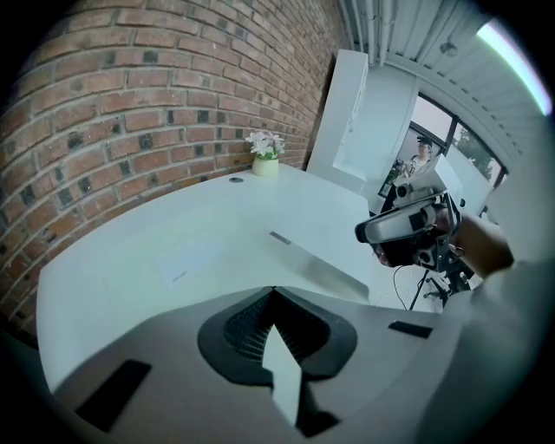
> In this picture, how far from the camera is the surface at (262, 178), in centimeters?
57.1 centimeters.
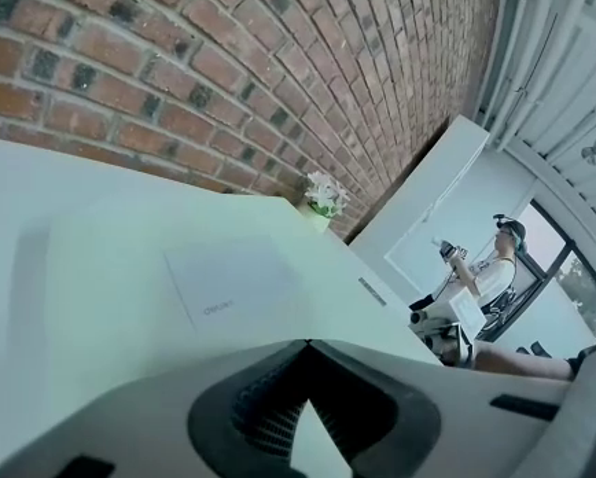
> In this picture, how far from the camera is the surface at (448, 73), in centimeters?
74.4 centimeters.
